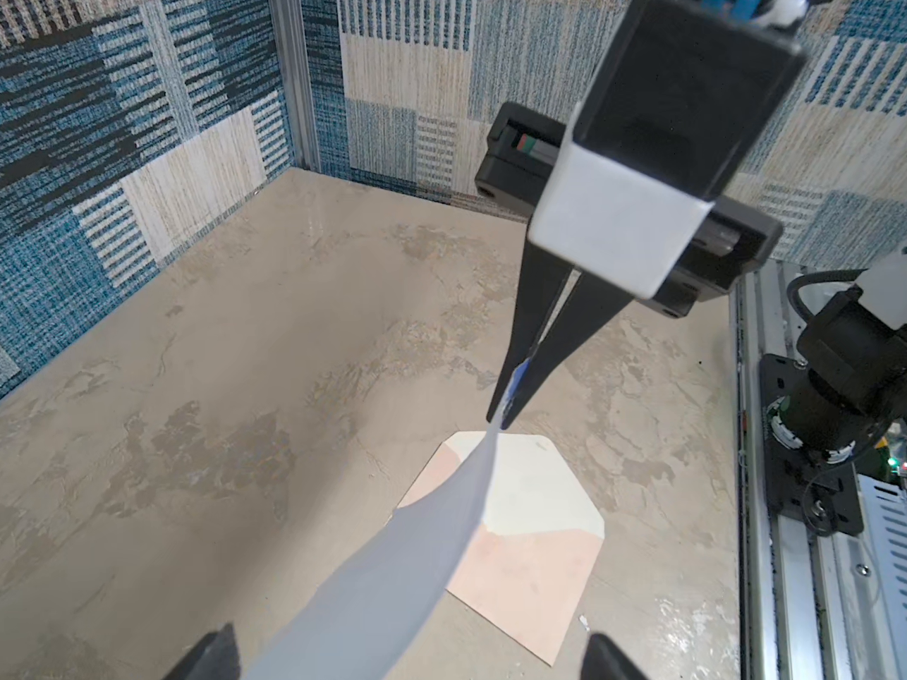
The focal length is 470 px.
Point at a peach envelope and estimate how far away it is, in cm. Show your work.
Position in the image: (525, 572)
Opposite edges: (502, 631), (561, 457)
Span in pixels = √((561 − 502)² + (631 − 457)²) = 184 px
Real span ≈ 16.1 cm
Distance from the camera = focal length × real span / span in pixels = 470 × 16.1 / 184 = 41.1 cm
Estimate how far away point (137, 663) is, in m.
0.343
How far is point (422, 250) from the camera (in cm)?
67.5
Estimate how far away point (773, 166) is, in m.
0.599
